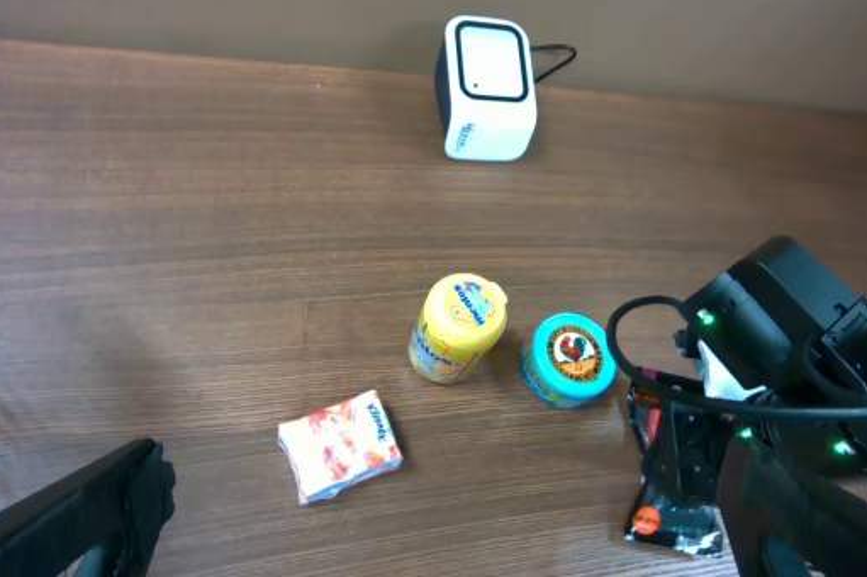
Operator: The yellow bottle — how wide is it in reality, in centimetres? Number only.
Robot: 5.1
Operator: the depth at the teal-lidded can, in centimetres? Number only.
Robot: 43.5
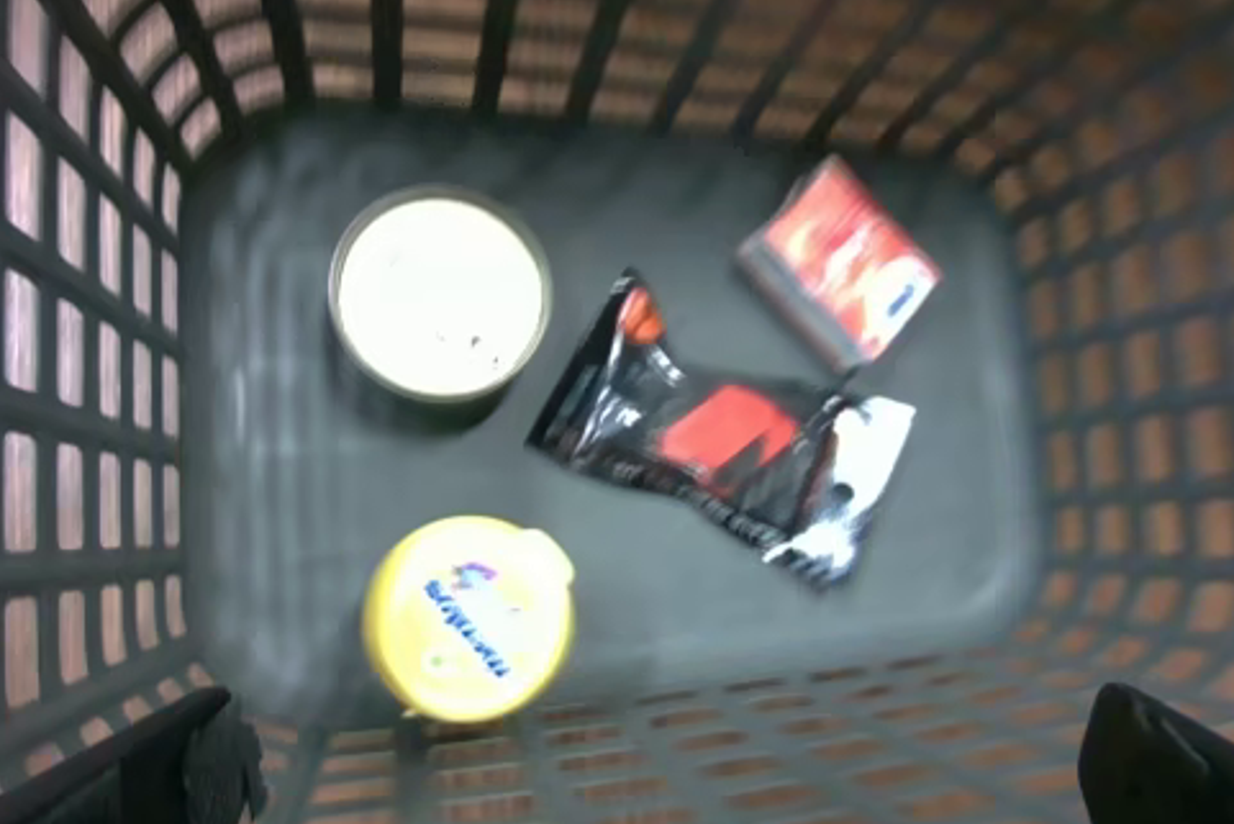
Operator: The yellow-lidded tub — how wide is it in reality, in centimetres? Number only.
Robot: 5.5
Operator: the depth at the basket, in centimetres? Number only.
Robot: 30.8
